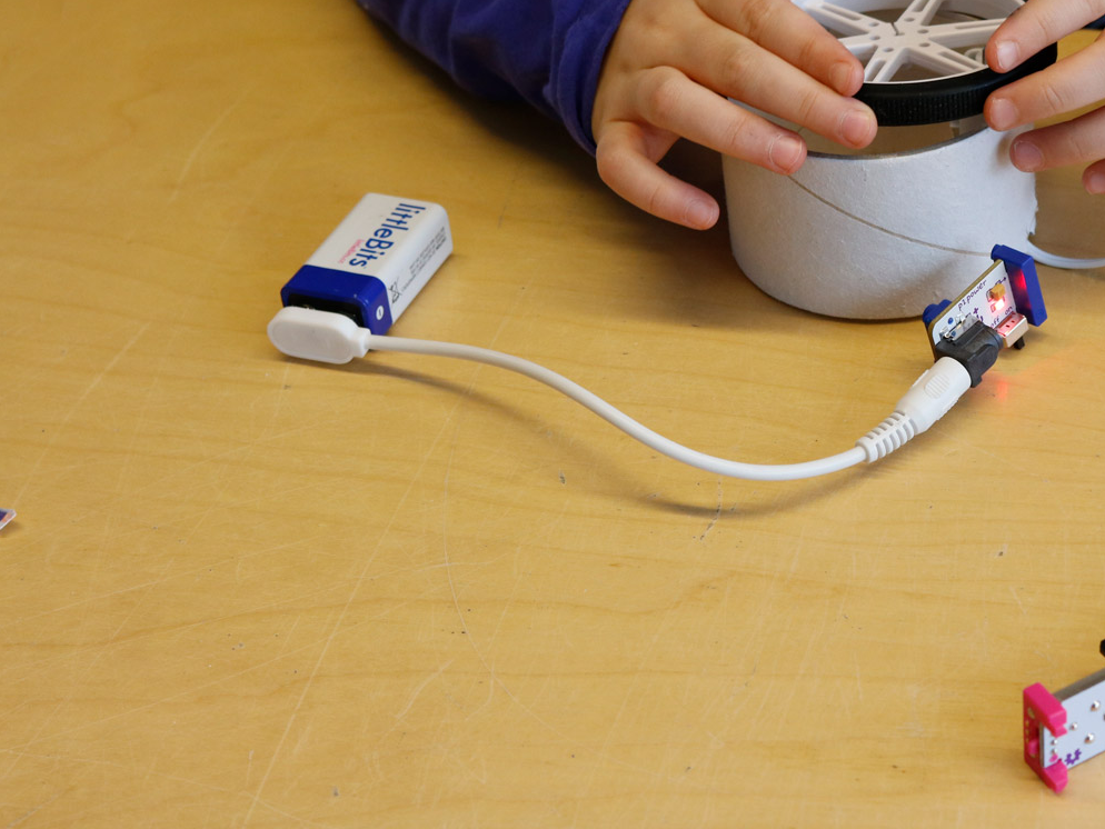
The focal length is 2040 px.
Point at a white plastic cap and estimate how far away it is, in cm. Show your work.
Pixel: (318, 335)
Endpoints: (268, 326), (367, 345)
Span in the image = sqrt((367 - 268)^2 + (345 - 326)^2) = 101 px
Physical span ≈ 2.5 cm
Distance = focal length * physical span / span in the image = 2040 * 2.5 / 101 = 50.5 cm
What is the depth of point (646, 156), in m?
0.54
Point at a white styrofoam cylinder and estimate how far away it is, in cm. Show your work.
Pixel: (878, 225)
Endpoints: (735, 248), (1035, 201)
Span in the image = sqrt((1035 - 735)^2 + (248 - 201)^2) = 304 px
Physical span ≈ 7.4 cm
Distance = focal length * physical span / span in the image = 2040 * 7.4 / 304 = 49.7 cm
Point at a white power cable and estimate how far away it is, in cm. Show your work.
Pixel: (868, 448)
Endpoints: (274, 338), (934, 422)
Span in the image = sqrt((934 - 274)^2 + (422 - 338)^2) = 665 px
Physical span ≈ 15.5 cm
Distance = focal length * physical span / span in the image = 2040 * 15.5 / 665 = 47.5 cm
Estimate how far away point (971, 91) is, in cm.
48.1
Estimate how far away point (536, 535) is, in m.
0.46
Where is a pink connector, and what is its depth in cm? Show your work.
Pixel: (1054, 726)
Endpoints: (1037, 682), (1054, 791)
Span in the image = sqrt((1054 - 1037)^2 + (791 - 682)^2) = 110 px
Physical span ≈ 2.1 cm
Distance = focal length * physical span / span in the image = 2040 * 2.1 / 110 = 38.9 cm
